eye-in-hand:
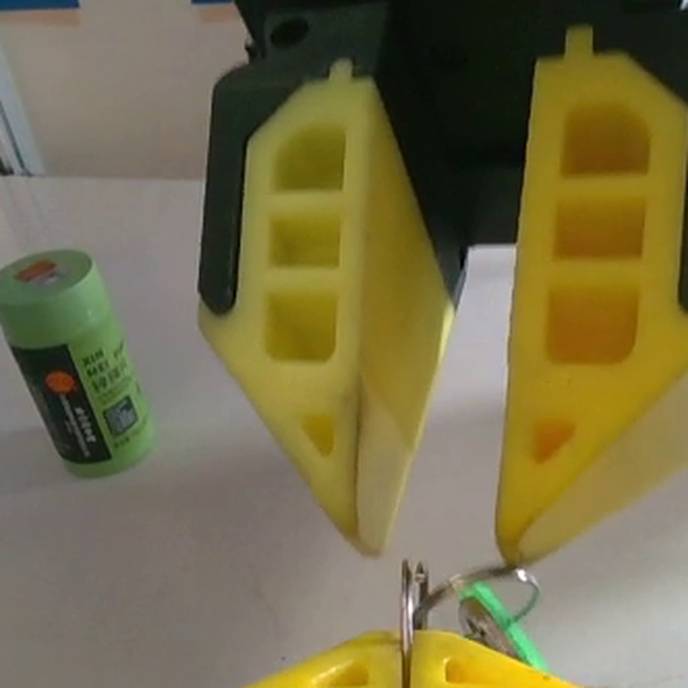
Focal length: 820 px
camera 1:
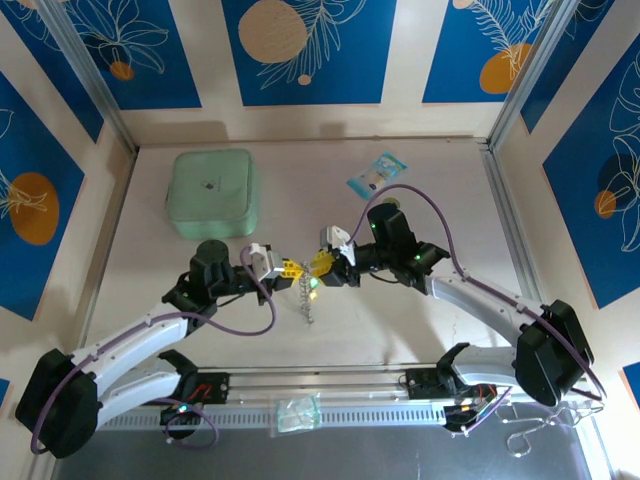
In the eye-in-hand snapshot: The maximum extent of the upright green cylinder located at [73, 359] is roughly 5 inches.
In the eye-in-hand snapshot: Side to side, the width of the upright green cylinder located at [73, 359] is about 2 inches.
